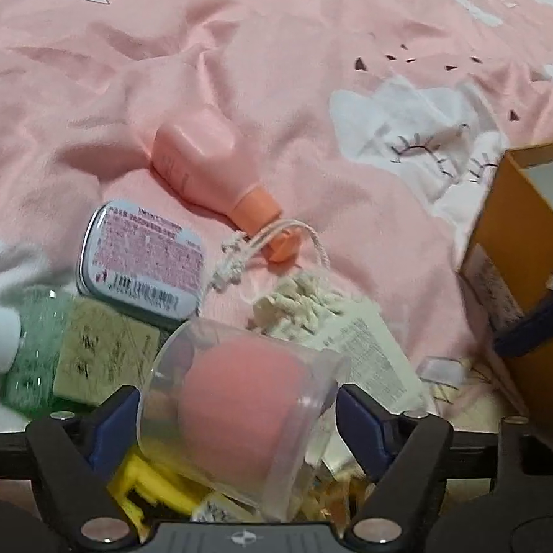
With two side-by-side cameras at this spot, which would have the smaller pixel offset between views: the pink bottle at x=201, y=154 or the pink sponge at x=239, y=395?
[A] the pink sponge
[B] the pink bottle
[B] the pink bottle
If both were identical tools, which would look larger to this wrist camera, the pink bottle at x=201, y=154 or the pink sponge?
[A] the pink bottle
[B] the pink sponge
[B] the pink sponge
